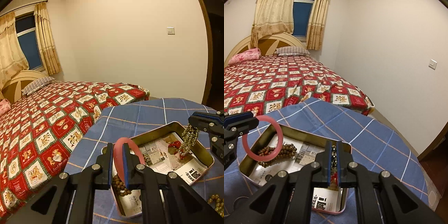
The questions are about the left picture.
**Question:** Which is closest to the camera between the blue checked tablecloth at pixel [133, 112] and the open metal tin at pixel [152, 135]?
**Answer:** open metal tin

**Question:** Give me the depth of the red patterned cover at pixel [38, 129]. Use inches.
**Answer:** 15.2

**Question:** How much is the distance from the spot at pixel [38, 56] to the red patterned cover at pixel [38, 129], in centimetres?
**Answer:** 204.5

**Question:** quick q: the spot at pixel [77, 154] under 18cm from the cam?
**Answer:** no

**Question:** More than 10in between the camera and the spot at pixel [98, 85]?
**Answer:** yes

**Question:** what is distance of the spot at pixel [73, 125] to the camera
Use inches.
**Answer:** 14.6

